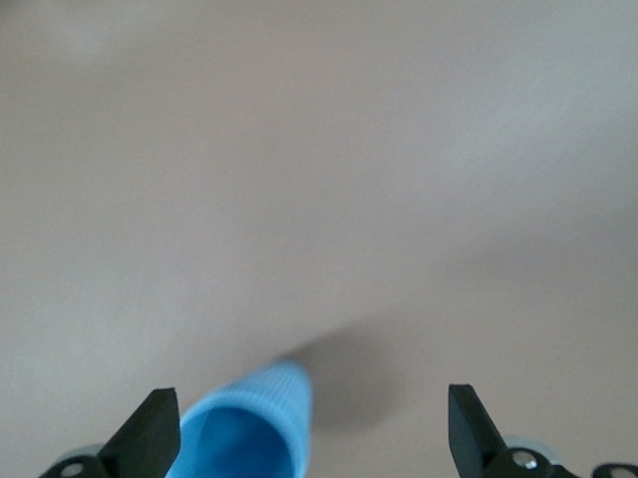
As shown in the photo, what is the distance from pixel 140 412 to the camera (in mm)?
134

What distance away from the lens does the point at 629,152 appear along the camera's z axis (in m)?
0.358

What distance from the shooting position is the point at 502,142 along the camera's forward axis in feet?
1.224

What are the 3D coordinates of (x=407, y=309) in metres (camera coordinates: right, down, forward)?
(0.076, 0.060, 0.387)

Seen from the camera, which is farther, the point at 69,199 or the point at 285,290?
the point at 69,199

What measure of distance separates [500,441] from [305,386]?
0.286 metres

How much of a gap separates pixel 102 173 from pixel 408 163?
27.5cm

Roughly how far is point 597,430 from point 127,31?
0.533m

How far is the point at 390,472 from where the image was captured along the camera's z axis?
39.2cm

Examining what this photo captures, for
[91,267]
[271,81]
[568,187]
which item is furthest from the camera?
[91,267]

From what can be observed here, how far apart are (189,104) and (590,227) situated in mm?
359

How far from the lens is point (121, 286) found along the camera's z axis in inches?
16.65

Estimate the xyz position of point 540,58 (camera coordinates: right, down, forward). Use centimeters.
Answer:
(18.5, -15.1, 36.7)

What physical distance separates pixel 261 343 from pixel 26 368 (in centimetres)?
22.3

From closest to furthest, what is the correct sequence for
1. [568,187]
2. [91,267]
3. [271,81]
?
[568,187] < [271,81] < [91,267]

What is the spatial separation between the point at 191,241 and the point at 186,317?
0.221 ft

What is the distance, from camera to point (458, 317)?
1.251ft

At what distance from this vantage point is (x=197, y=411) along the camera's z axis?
0.289 meters

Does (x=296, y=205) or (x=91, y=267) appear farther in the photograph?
(x=91, y=267)

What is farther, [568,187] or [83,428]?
[83,428]

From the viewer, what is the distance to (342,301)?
0.395 metres

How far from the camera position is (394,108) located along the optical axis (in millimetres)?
385

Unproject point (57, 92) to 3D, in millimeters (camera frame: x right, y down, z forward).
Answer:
(-239, -134, 427)
